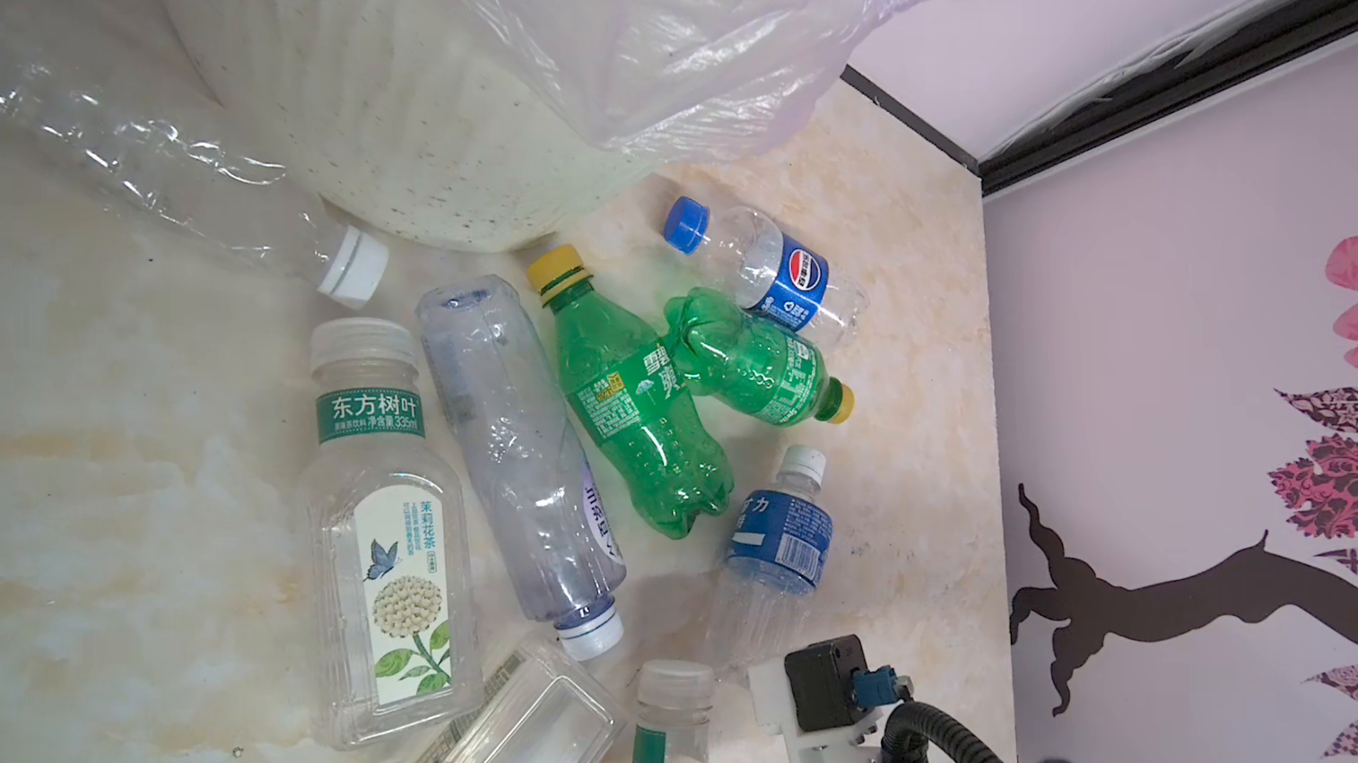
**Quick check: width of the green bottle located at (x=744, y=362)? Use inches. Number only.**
2.3

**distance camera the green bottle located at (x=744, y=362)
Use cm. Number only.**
37.6

